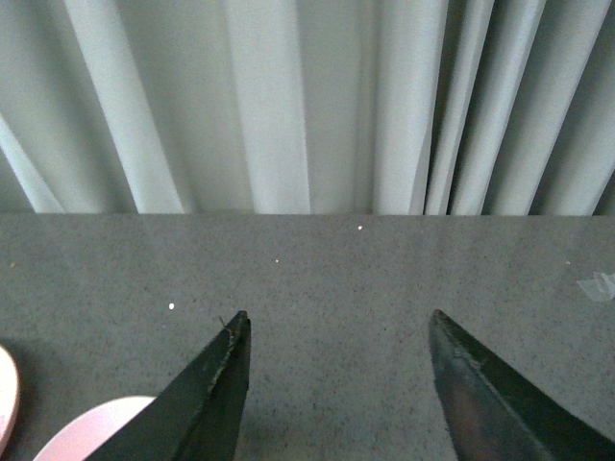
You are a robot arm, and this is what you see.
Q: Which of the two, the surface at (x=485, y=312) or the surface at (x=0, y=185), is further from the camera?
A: the surface at (x=0, y=185)
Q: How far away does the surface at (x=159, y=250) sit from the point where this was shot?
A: 53.6cm
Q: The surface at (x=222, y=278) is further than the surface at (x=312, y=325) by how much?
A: 7.1cm
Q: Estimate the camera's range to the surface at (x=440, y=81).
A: 46.0cm
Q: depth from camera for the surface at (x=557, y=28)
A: 40.3cm
